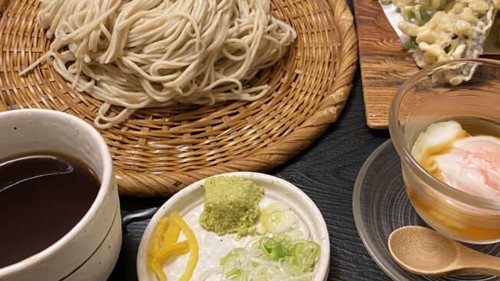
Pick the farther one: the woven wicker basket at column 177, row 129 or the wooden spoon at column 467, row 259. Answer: the woven wicker basket
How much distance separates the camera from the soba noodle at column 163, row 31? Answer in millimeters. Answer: 391 millimeters
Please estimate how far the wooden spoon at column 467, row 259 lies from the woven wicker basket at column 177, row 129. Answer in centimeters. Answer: 17.1 centimeters
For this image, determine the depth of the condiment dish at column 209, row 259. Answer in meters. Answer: 0.321 meters
